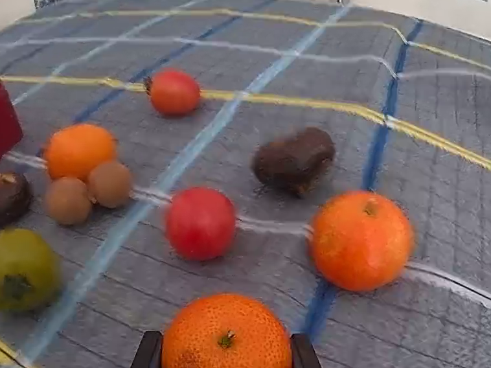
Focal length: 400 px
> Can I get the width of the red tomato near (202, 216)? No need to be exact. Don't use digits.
twenty-nine millimetres
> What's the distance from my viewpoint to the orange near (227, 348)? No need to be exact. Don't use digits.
one hundred three millimetres
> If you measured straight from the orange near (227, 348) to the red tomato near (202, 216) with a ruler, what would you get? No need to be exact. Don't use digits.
sixty-nine millimetres
